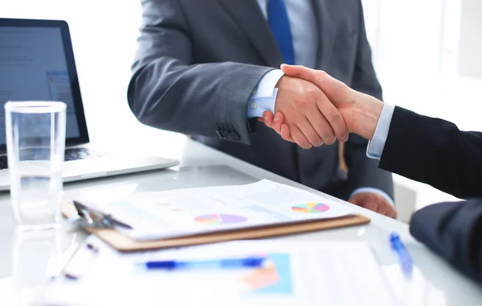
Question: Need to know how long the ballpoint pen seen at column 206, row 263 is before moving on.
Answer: approximately 12.0 cm

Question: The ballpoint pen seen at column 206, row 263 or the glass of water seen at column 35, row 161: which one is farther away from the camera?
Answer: the glass of water

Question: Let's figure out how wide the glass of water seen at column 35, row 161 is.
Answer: approximately 6.2 cm

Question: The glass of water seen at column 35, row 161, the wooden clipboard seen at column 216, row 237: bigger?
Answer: the wooden clipboard

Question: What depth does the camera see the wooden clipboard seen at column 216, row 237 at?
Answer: approximately 85.8 cm

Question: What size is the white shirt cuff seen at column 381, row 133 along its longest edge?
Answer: approximately 8.1 cm

